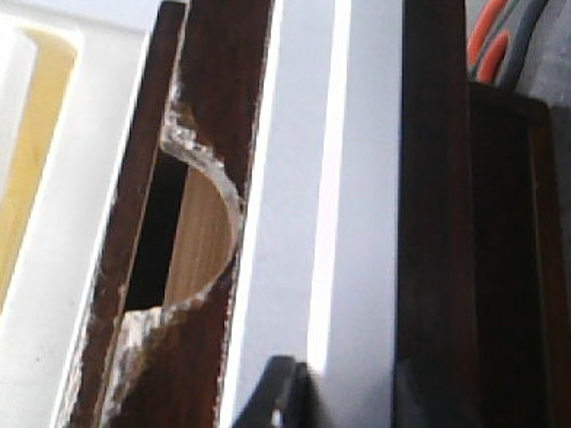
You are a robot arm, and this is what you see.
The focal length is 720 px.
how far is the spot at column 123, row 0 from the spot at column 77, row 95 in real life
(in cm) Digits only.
73.3
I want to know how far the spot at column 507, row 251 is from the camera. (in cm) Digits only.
33.4
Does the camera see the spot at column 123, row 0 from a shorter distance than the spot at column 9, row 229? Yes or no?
no
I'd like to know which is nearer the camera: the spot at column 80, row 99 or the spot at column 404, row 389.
spot at column 404, row 389
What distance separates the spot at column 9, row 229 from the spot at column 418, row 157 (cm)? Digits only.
19.6
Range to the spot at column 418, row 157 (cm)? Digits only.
15.3
